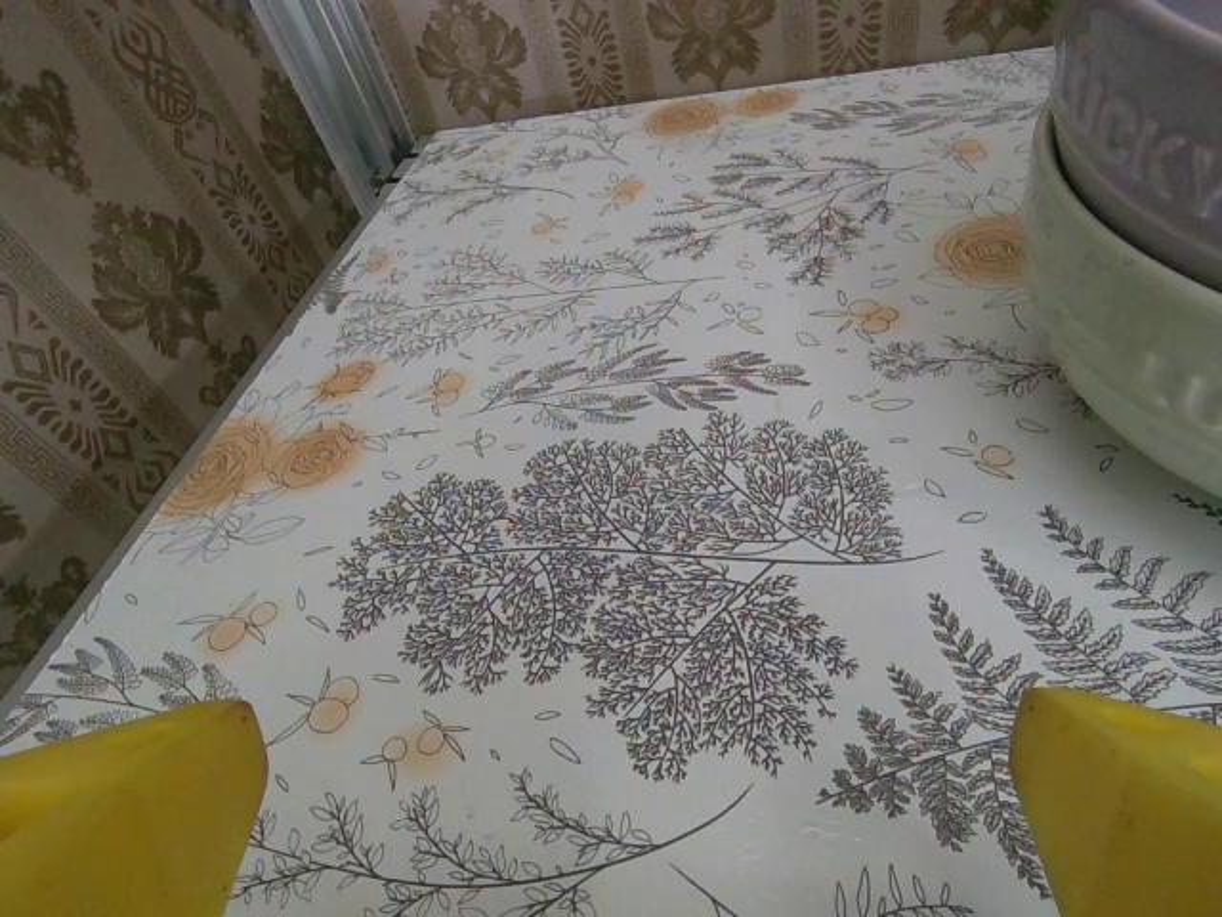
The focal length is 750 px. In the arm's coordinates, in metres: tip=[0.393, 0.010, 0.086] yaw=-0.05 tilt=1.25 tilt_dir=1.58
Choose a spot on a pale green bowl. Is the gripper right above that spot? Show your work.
Pale green bowl: at (1135, 329)
Where the gripper would land: (704, 890)
Offset right in the picture ≈ 0.095 m
Offset up in the picture ≈ 0.071 m
Picture right, in the arm's axes = (cos(yaw), sin(yaw)) = (cos(-0.05), sin(-0.05)) = (0.999, -0.050)
Picture up, in the arm's axes = (-sin(yaw), cos(yaw)) = (0.050, 0.999)
Move = offset right * picture right + offset up * picture up = 0.095 * (0.999, -0.050) + 0.071 * (0.050, 0.999) = (0.098, 0.066) m
Goal = tip + move = (0.393, 0.010) + (0.098, 0.066) = (0.491, 0.076) m
Distance to move = sqrt(0.098^2 + 0.066^2) = 0.118 m
Lined up (within 0.02 m)? 0.118 >= 0.02, so no
